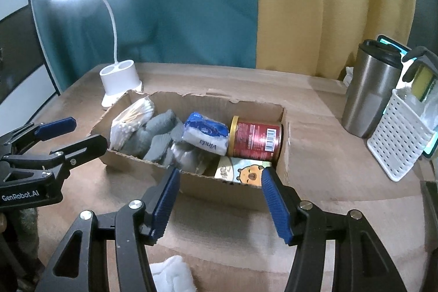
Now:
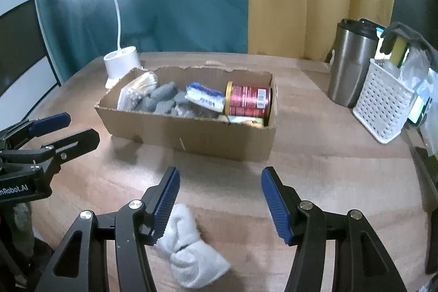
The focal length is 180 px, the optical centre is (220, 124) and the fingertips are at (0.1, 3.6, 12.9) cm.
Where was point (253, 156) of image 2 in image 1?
[256, 205]
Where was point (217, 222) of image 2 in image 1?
[215, 274]
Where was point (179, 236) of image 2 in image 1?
[175, 290]
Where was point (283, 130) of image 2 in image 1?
[291, 169]
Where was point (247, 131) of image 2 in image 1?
[252, 189]
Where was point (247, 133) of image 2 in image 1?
[251, 190]
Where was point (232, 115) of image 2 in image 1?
[237, 157]
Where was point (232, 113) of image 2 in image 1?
[236, 154]
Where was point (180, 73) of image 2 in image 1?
[179, 100]
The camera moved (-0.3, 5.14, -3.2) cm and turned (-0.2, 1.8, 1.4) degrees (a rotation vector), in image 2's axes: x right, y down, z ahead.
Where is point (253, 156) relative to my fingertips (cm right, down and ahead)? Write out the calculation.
Same point in image 1: (256, 205)
Lens distortion: too large to triangulate
Depth by eye ≈ 21.4 cm
Right of the camera ≈ 4.1 cm
Down from the camera ≈ 3.9 cm
From the fingertips = (right, down, depth) - fingertips = (4.1, 3.9, 21.4) - (0.1, 3.6, 12.9) = (4.0, 0.3, 8.5) cm
Between the fingers? no
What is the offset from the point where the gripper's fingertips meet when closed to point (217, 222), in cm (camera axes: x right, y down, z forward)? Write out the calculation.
Same point in image 1: (215, 274)
Lens distortion: too large to triangulate
Depth by eye ≈ 17.2 cm
Right of the camera ≈ -0.2 cm
Down from the camera ≈ 10.6 cm
From the fingertips = (right, down, depth) - fingertips = (-0.2, 10.6, 17.2) - (0.1, 3.6, 12.9) = (-0.3, 7.0, 4.3) cm
Between the fingers? no
